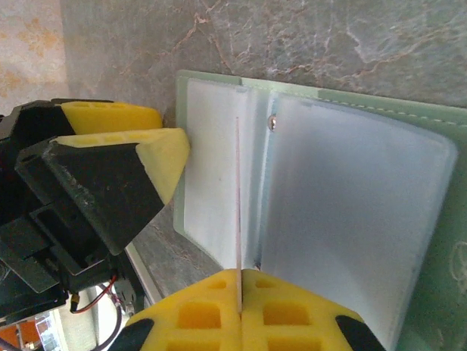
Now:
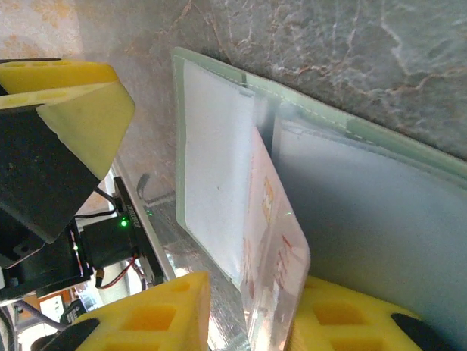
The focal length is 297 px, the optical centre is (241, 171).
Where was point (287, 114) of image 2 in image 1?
[280, 104]
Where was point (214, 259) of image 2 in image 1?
[208, 252]
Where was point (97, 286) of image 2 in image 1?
[72, 310]
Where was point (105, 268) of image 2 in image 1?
[80, 293]
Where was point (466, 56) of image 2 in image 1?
[399, 47]
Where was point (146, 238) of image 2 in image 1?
[127, 257]
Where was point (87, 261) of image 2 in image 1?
[63, 284]
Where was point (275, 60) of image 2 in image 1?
[270, 64]
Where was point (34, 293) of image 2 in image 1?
[4, 319]
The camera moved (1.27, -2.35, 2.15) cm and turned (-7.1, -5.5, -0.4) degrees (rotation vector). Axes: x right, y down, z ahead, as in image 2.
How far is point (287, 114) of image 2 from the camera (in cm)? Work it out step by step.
Match in image 1: (280, 104)
Lens distortion: small
Corrected for the turn = (280, 104) rotated by (7.1, 5.5, 0.4) degrees = (312, 63)
Shift in y = 63 - 114 = -51 px
Pixels from centre = 63 - 171 = -108 px
Depth = (focal length * move down - pixels from centre * move ahead) / shift = (297 * (-2.35) - (-108) * 2.15) / (-51) = (-697.95 - (-232.2)) / (-51) = -465.75 / (-51) = 9.1 cm
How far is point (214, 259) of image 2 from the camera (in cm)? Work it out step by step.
Match in image 1: (208, 252)
Lens distortion: small
Corrected for the turn = (208, 252) rotated by (7.1, 5.5, 0.4) degrees = (237, 213)
Shift in y = 213 - 259 = -46 px
Pixels from centre = 213 - 171 = 42 px
Depth = (focal length * move down - pixels from centre * move ahead) / shift = (297 * (-2.35) - 42 * 2.15) / (-46) = (-697.95 - 90.3) / (-46) = -788.25 / (-46) = 17.1 cm
